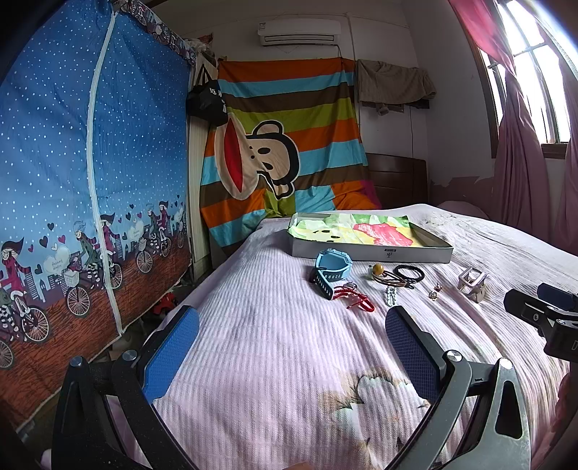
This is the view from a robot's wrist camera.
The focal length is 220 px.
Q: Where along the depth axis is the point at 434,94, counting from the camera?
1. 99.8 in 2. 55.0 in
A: 2. 55.0 in
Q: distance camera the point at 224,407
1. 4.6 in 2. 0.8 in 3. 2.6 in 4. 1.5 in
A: 1. 4.6 in
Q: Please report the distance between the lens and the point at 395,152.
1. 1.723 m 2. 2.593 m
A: 1. 1.723 m
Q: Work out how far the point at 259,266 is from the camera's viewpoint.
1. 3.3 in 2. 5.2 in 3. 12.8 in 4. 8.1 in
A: 3. 12.8 in
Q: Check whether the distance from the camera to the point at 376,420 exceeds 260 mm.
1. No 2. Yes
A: 1. No
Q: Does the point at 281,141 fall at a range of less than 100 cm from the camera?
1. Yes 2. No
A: 2. No
